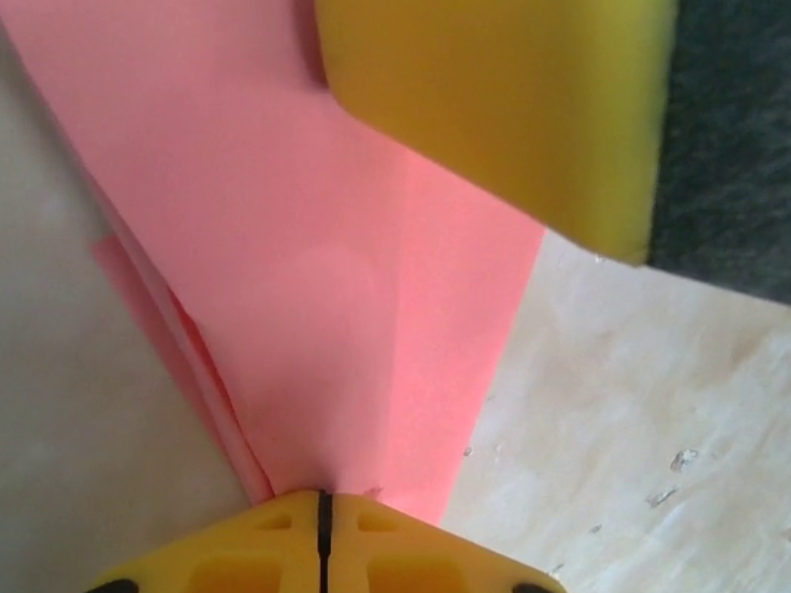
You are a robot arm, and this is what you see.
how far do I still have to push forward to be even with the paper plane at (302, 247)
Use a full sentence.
The along-axis distance from the fingertips to the paper plane at (302, 247) works out to 0.5 cm.
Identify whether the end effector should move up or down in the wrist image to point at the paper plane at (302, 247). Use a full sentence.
In the gripper's camera frame, the direction toward the paper plane at (302, 247) is up.
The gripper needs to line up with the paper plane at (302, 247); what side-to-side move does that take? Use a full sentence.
The left/right displacement of the paper plane at (302, 247) relative to the tool tip is 0.3 cm to the left.
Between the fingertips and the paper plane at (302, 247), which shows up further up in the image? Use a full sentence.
The paper plane at (302, 247) is further up in the image.
